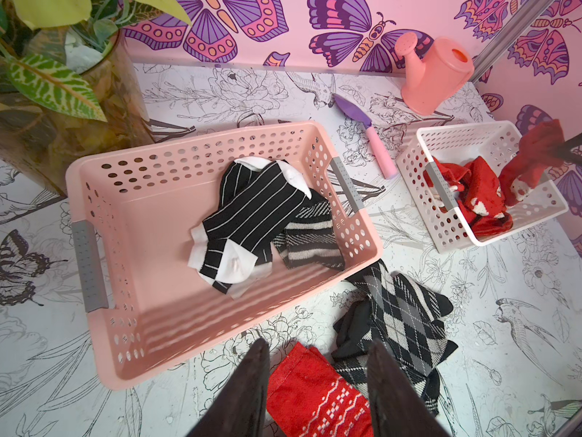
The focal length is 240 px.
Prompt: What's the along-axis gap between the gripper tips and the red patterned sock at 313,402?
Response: 92 millimetres.

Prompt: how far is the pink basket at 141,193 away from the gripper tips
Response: 328 millimetres.

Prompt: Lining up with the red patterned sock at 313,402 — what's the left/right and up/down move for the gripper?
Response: Left 7 millimetres / down 210 millimetres.

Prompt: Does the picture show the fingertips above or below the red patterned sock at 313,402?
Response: Above.

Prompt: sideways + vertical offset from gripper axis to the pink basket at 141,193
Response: Left 230 millimetres / down 33 millimetres.

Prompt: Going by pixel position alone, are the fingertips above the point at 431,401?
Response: Yes.

